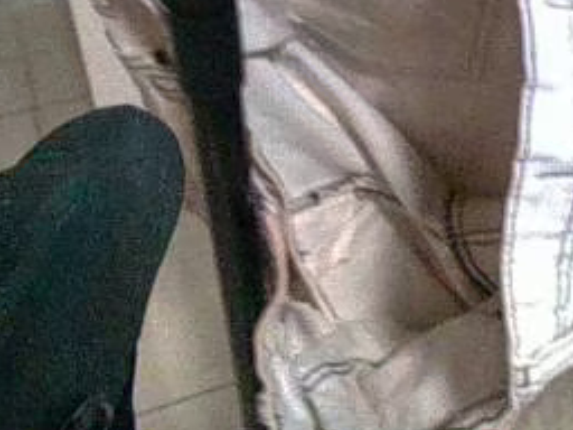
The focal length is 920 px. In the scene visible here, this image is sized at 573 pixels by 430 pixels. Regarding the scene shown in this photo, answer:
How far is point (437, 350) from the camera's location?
0.421 metres

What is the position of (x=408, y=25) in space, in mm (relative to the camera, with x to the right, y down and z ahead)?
(57, -87, 415)

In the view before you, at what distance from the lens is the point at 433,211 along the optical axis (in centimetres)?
49.5

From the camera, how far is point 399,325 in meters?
0.469

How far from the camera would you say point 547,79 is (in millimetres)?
293

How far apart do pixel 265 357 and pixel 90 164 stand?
13.74 inches

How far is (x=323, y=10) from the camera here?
0.428 meters

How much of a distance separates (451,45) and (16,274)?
1.202 ft

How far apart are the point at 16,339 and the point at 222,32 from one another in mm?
286

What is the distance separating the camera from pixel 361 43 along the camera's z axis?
439 millimetres

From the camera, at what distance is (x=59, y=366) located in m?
0.073

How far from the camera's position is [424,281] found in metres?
0.487

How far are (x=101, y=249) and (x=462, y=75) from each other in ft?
1.210

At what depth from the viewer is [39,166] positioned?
0.084 m

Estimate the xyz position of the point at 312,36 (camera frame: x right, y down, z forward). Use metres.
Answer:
(0.013, -0.088, 0.450)

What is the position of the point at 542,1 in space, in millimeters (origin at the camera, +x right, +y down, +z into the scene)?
(84, -69, 288)
